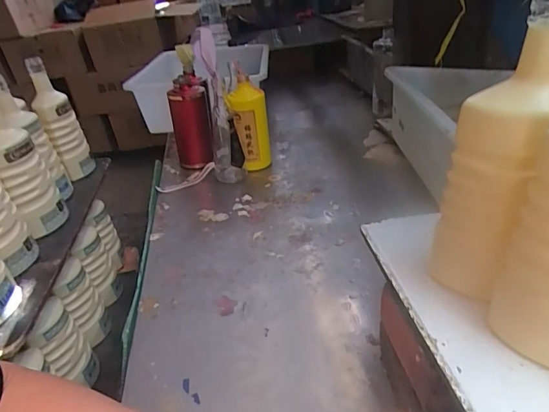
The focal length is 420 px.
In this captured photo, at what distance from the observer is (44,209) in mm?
706

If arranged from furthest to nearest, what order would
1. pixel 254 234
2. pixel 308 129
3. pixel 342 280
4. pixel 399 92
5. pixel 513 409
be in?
pixel 308 129 → pixel 399 92 → pixel 254 234 → pixel 342 280 → pixel 513 409

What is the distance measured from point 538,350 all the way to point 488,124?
174 millimetres

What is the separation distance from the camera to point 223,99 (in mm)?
802

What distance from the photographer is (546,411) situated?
289 mm

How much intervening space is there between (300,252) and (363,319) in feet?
0.527

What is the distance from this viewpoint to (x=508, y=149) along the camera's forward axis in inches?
12.67

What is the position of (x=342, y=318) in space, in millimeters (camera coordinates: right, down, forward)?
(88, 145, 549)

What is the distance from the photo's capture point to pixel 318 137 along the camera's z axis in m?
1.062

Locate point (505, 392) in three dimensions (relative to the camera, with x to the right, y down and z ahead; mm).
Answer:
(165, 133, 303)

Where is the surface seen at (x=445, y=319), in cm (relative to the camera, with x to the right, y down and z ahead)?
(14.7, 9.8, 36.4)

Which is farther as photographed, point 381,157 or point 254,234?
point 381,157

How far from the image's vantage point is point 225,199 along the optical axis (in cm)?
82.0

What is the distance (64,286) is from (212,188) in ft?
1.075

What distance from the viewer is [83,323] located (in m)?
0.795

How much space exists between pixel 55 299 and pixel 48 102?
0.361m

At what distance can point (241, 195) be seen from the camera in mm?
842

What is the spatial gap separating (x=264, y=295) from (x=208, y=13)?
1.789 meters

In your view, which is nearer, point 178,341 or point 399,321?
point 399,321

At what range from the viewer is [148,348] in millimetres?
520

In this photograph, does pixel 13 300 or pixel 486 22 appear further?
pixel 486 22

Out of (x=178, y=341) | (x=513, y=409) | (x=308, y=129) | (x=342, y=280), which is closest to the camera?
(x=513, y=409)

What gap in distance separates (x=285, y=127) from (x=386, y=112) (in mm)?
259
